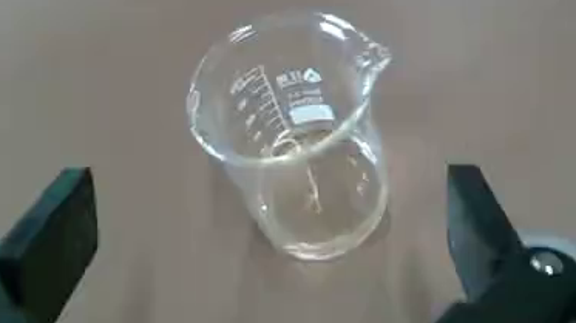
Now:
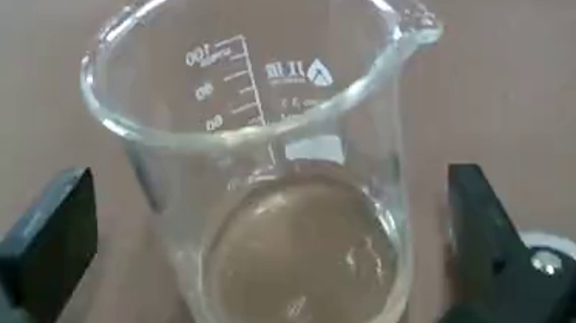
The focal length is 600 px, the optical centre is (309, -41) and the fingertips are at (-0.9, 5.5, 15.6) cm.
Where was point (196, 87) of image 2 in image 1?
[238, 103]
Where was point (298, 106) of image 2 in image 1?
[299, 95]
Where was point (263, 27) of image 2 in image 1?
[273, 56]
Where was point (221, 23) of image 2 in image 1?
[249, 63]
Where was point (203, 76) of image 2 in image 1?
[241, 96]
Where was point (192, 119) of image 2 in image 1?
[239, 123]
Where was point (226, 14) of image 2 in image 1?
[252, 57]
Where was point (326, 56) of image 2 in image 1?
[315, 67]
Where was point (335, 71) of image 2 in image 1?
[322, 74]
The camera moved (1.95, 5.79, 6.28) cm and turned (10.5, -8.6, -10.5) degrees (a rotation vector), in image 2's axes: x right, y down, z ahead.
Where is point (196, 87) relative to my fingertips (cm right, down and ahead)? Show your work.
In image 1: (238, 103)
Lens distortion: small
Without the rotation = (238, 103) rotated by (-10.5, 8.6, 10.5) degrees = (290, 215)
Parallax in y = 215 - 87 = 128 px
Pixels from centre = 215 - (-41) = 256 px
Depth = (focal length * move down - pixels from centre * move ahead) / parallax = (600 * 5.79 - 256 * 6.28) / 128 = (3474 - 1607.68) / 128 = 1866.32 / 128 = 14.6 cm
Right of the camera = (x - centre x) * depth / focal length = (196 - 309) * 14.6 / 600 = -2.7 cm
Down from the camera = (y - centre y) * depth / focal length = (87 - (-41)) * 14.6 / 600 = 3.1 cm
Offset = (right, down, depth) - fingertips = (-2.7, 3.1, 14.6) - (-0.9, 5.5, 15.6) = (-1.8, -2.4, -1.0) cm
Is that point where the fingertips would close? no
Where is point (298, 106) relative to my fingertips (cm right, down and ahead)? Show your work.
In image 1: (299, 95)
Lens distortion: small
Without the rotation = (299, 95) rotated by (-10.5, 8.6, 10.5) degrees = (354, 222)
Parallax in y = 222 - 106 = 116 px
Pixels from centre = 222 - (-41) = 263 px
Depth = (focal length * move down - pixels from centre * move ahead) / parallax = (600 * 5.79 - 263 * 6.28) / 116 = (3474 - 1651.64) / 116 = 1822.36 / 116 = 15.7 cm
Right of the camera = (x - centre x) * depth / focal length = (298 - 309) * 15.7 / 600 = -0.3 cm
Down from the camera = (y - centre y) * depth / focal length = (106 - (-41)) * 15.7 / 600 = 3.8 cm
Offset = (right, down, depth) - fingertips = (-0.3, 3.8, 15.7) - (-0.9, 5.5, 15.6) = (0.6, -1.7, 0.1) cm
Is that point where the fingertips would close? maybe
